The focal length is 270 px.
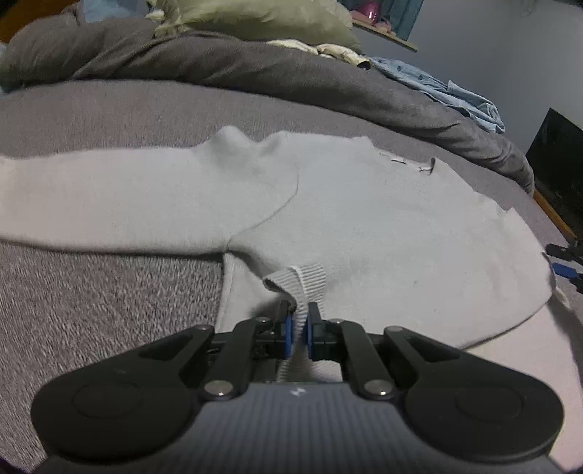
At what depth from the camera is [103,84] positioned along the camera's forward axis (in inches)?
17.24

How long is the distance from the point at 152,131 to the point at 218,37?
43.6 cm

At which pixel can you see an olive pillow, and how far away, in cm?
(273, 22), 60.5 cm

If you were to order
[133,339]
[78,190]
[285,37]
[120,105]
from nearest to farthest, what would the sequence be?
[133,339] < [78,190] < [120,105] < [285,37]

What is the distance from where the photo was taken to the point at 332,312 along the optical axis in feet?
0.63

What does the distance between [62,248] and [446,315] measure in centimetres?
34.0

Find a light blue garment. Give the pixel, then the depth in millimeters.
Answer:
(437, 91), 853 millimeters

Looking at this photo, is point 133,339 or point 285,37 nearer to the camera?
point 133,339

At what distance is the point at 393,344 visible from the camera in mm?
87

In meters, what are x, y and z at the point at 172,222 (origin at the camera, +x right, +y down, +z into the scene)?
(-0.104, -0.021, 0.214)

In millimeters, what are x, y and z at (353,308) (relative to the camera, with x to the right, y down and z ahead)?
(44, 46, 199)

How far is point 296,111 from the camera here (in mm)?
509

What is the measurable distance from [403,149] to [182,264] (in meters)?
0.50

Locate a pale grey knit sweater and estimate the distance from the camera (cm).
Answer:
(364,218), 28.2 cm

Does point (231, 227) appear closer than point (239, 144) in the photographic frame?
Yes

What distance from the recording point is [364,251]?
0.806 ft

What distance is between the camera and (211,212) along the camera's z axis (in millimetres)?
234

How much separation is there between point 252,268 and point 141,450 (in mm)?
168

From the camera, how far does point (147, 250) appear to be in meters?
0.19

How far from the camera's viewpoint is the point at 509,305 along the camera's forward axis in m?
0.24

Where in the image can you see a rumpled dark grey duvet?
[254, 73]

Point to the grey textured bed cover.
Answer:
(91,291)
